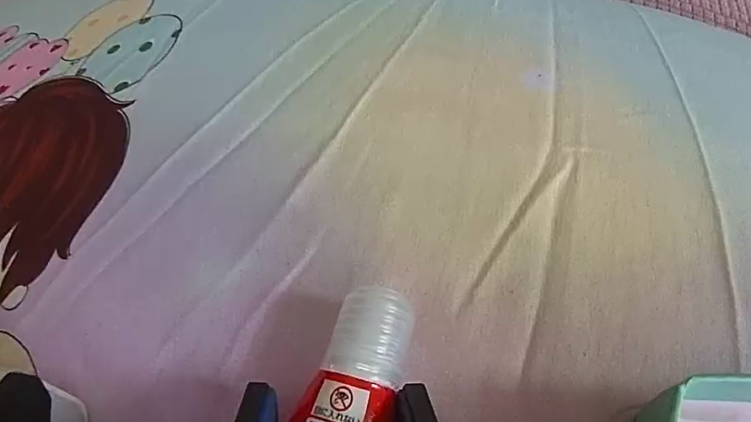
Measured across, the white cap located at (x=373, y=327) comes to 1.8 centimetres.
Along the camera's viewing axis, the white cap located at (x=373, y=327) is 12.0 centimetres out.
